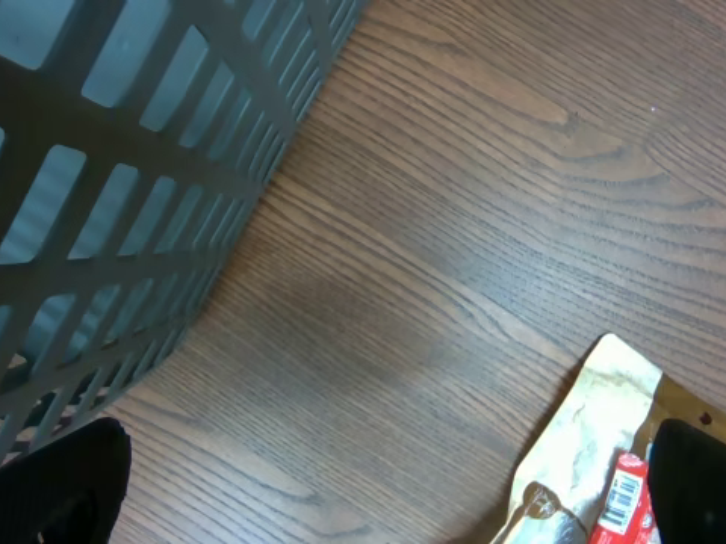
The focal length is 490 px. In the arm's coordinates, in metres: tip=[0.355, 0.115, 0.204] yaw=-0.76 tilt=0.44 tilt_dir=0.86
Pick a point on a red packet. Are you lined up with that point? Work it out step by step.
Red packet: pixel (626, 503)
Going straight down, the gripper lands at: (387, 322)
Offset right in the picture ≈ 0.138 m
Offset up in the picture ≈ -0.100 m
Picture right, in the arm's axes = (cos(yaw), sin(yaw)) = (cos(-0.76), sin(-0.76)) = (0.725, -0.689)
Picture up, in the arm's axes = (-sin(yaw), cos(yaw)) = (0.689, 0.725)
Move = offset right × picture right + offset up × picture up = 0.138 × (0.725, -0.689) + (-0.100) × (0.689, 0.725) = (0.031, -0.168) m
New position = tip + move = (0.355, 0.115) + (0.031, -0.168) = (0.386, -0.053) m
Distance to move = √(0.031² + (-0.168)²) = 0.171 m
Lined up (within 0.02 m)? 0.171 ≥ 0.02, so no
